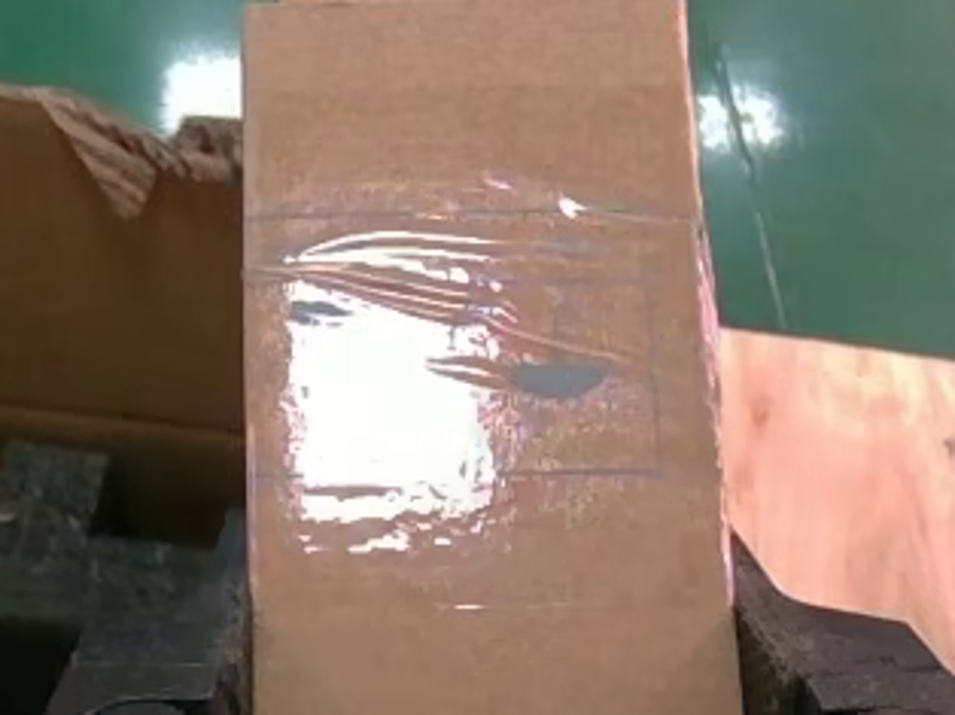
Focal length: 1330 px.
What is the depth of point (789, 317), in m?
1.544
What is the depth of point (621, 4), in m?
0.156
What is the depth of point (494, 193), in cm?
15.2
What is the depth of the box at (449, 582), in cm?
14.4
